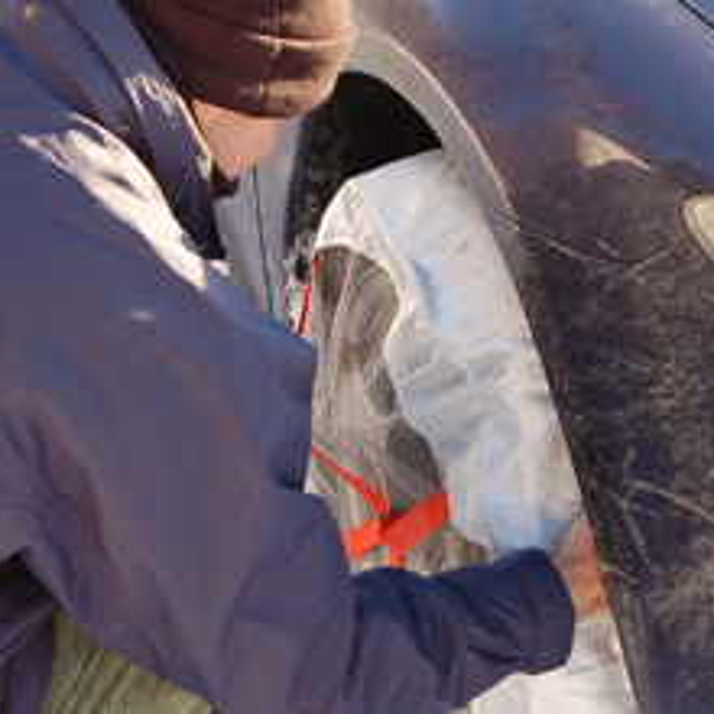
the jacket cuff near [543, 608] camera depth = 180 cm
depth of the spot at pixel [637, 501] = 168 cm
lens-to-spot at pixel [21, 452] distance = 157 cm
depth reading for the spot at pixel [501, 598] = 180 cm
measured depth of the spot at pixel [696, 199] = 162 cm
dist the jacket cuff near [543, 608] to the spot at pixel [696, 199] = 43 cm
